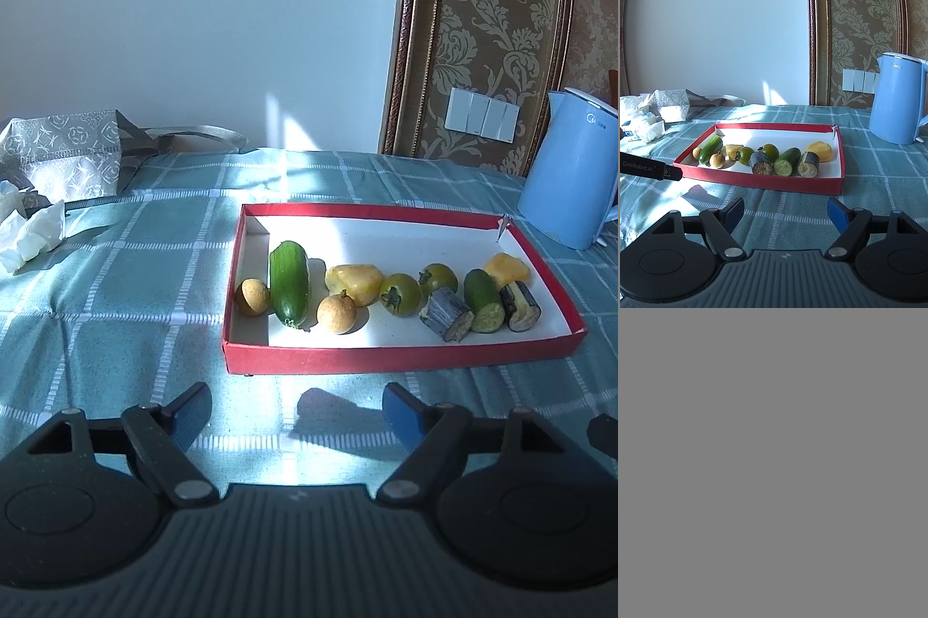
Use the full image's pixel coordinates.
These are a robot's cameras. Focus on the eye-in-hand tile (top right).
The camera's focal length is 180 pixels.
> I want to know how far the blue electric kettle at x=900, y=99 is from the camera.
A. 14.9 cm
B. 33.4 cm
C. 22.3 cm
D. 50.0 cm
B.
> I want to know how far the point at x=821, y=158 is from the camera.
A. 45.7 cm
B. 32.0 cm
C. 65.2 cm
B.
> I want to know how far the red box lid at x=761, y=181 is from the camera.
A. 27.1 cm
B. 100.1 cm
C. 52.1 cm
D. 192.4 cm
A.
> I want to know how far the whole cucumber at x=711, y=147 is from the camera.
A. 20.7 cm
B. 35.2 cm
B.
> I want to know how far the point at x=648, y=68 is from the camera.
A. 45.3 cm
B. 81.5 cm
B.
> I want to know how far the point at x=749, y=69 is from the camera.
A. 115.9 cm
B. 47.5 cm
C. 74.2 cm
C.
